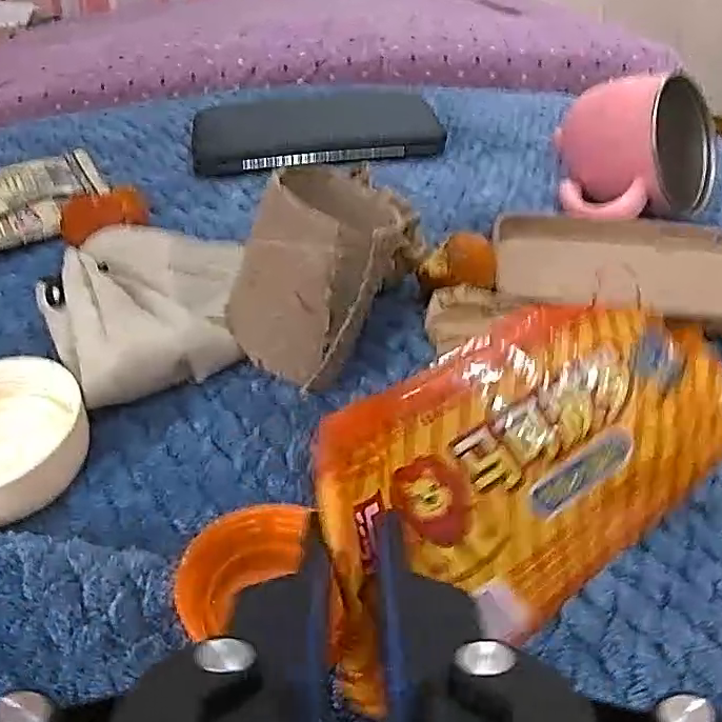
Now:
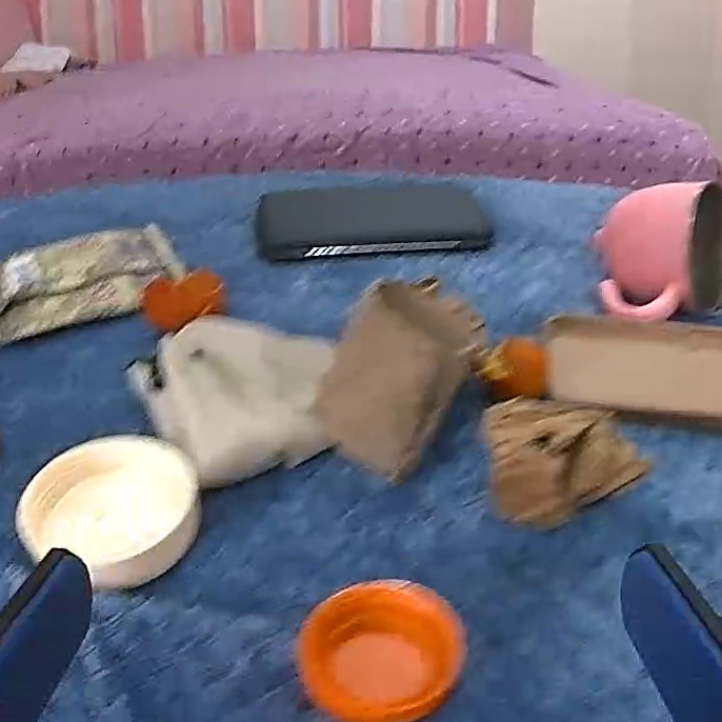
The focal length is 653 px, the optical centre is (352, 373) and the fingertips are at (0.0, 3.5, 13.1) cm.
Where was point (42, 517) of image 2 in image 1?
out of view
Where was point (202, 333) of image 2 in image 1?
[107, 244]
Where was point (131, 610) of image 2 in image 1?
[3, 545]
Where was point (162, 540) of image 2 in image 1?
[38, 466]
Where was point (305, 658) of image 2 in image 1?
[182, 595]
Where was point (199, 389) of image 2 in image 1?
[99, 303]
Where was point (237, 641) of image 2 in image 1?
[115, 577]
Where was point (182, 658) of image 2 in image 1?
[52, 598]
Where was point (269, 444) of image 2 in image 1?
[170, 357]
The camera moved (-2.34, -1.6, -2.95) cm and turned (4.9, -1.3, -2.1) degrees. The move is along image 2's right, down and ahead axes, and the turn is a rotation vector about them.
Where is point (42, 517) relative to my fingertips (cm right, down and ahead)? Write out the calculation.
In image 1: out of view, so can't triangulate
Depth ≈ 19.5 cm
Right of the camera ≈ -10.3 cm
Down from the camera ≈ 4.8 cm
Offset = (right, down, depth) - fingertips = (-10.3, 4.8, 19.5) - (0.0, 3.5, 13.1) = (-10.3, 1.3, 6.4) cm
Is that point where the fingertips would close? no
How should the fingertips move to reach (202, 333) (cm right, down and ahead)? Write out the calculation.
In image 1: (107, 244)
Lens distortion: too large to triangulate
Depth ≈ 26.9 cm
Right of the camera = (x - centre x) * depth / focal length = (202 - 352) * 26.9 / 653 = -6.2 cm
Down from the camera = (y - centre y) * depth / focal length = (333 - 373) * 26.9 / 653 = -1.6 cm
Offset = (right, down, depth) - fingertips = (-6.2, -1.6, 26.9) - (0.0, 3.5, 13.1) = (-6.2, -5.1, 13.8) cm
Is that point where the fingertips would close? no
